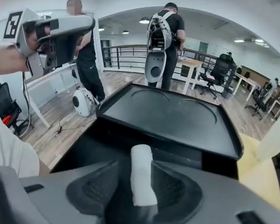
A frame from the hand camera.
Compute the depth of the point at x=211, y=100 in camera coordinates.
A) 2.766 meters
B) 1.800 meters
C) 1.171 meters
B
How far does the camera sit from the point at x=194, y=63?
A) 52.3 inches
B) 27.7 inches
A
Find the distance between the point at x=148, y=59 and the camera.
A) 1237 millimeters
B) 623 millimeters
A
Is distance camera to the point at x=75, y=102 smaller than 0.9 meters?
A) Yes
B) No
B
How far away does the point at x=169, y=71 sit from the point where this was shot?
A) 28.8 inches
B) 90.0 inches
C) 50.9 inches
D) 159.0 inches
C
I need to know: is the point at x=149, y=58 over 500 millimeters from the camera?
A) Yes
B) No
A
